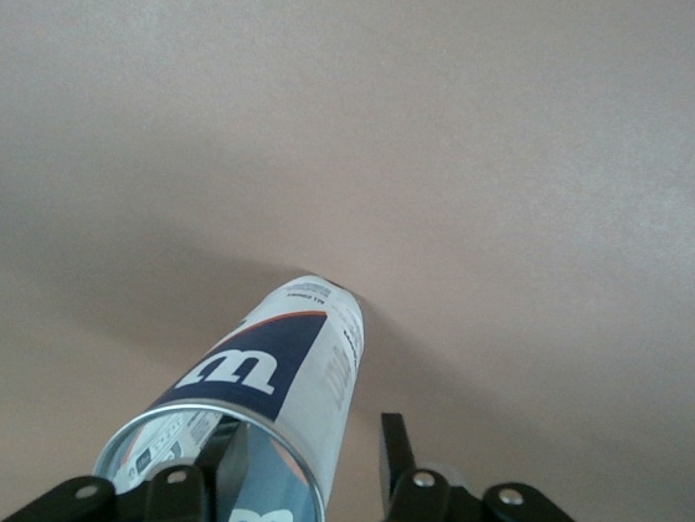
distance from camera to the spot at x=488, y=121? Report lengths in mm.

314 millimetres

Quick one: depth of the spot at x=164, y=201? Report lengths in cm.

34.6 centimetres

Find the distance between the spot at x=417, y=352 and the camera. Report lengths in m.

0.344 metres

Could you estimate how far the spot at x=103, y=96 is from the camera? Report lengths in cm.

33.9 centimetres

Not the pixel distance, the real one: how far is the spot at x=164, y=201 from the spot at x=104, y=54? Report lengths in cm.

10.8 centimetres

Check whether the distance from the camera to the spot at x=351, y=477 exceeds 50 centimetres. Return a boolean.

False

